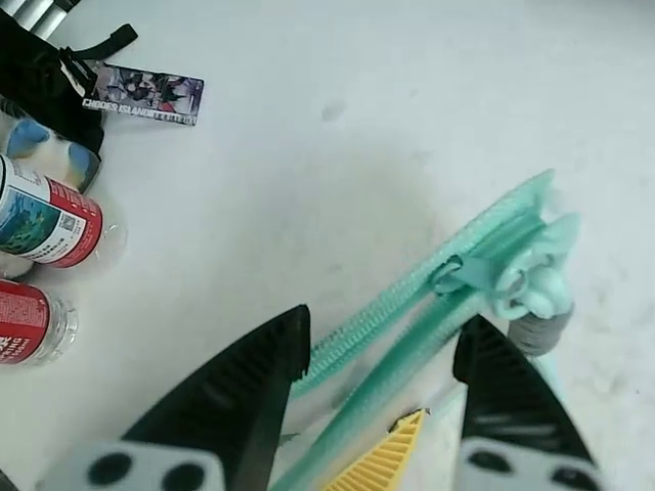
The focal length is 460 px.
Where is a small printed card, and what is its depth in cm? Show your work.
Position in the image: (126, 91)
Edges: (95, 85), (199, 102)
Span in the image = √((199 − 95)² + (102 − 85)²) = 105 px
Actual span ≈ 9.5 cm
Distance = focal length × actual span ÷ span in the image = 460 × 9.5 ÷ 105 = 41.6 cm
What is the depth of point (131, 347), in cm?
38.2
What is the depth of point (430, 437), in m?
0.303
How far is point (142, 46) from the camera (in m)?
0.494
